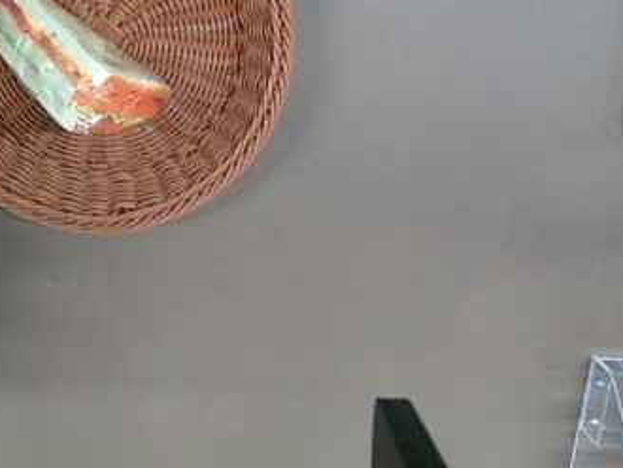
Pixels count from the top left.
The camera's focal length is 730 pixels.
**how far the point at (540, 401) from the point at (359, 433)
(in metres)**
0.172 m.

**How do the point at (34, 29) and the point at (589, 453) compare, which is closer to the camera?**
The point at (34, 29).

**Assess if the point at (540, 401) is at a larger distance from the camera than the point at (414, 116). Reply YES or NO.**
YES.

**Q: distance between the point at (589, 453) and the point at (34, 29) in metres?**
0.637 m.

